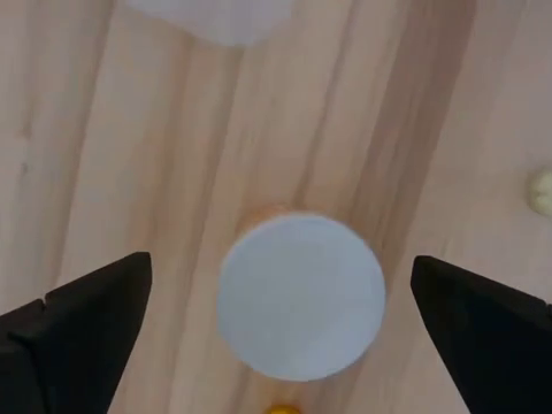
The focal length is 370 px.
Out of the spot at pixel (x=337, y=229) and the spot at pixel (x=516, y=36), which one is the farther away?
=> spot at pixel (x=516, y=36)
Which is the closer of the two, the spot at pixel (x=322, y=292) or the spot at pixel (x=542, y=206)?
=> spot at pixel (x=322, y=292)
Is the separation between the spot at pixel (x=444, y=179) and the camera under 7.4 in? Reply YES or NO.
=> YES.
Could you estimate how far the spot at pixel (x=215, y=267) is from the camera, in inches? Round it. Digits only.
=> 6
